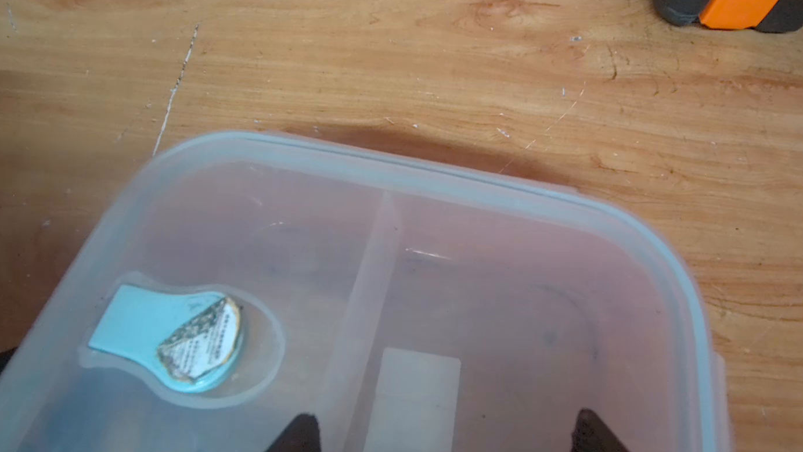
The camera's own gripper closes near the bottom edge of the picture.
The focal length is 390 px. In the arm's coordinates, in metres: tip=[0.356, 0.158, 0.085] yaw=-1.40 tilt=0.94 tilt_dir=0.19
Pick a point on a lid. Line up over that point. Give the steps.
Lid: at (429, 303)
Spot straight below the gripper: (453, 432)
Error right in the image: about -0.012 m
Error up in the image: about 0.051 m
Image right, in the arm's axes = (cos(yaw), sin(yaw)) = (cos(-1.40), sin(-1.40)) = (0.170, -0.985)
Image up, in the arm's axes = (-sin(yaw), cos(yaw)) = (0.985, 0.170)
Move = error right * image right + error up * image up = -0.012 * (0.170, -0.985) + 0.051 * (0.985, 0.170) = (0.048, 0.020) m
Target = tip + move = (0.356, 0.158) + (0.048, 0.020) = (0.404, 0.178) m
Length of the move = sqrt(0.048^2 + 0.020^2) = 0.052 m
Lined up before the move (within 0.02 m)? 0.052 >= 0.02, so no
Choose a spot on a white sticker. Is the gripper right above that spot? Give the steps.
White sticker: at (200, 344)
Spot straight below the gripper: (453, 432)
Error right in the image: about -0.109 m
Error up in the image: about 0.031 m
Image right, in the arm's axes = (cos(yaw), sin(yaw)) = (cos(-1.40), sin(-1.40)) = (0.170, -0.985)
Image up, in the arm's axes = (-sin(yaw), cos(yaw)) = (0.985, 0.170)
Move = error right * image right + error up * image up = -0.109 * (0.170, -0.985) + 0.031 * (0.985, 0.170) = (0.012, 0.113) m
Target = tip + move = (0.356, 0.158) + (0.012, 0.113) = (0.368, 0.271) m
Length of the move = sqrt(0.012^2 + 0.113^2) = 0.114 m
Lined up (within 0.02 m)? 0.114 >= 0.02, so no
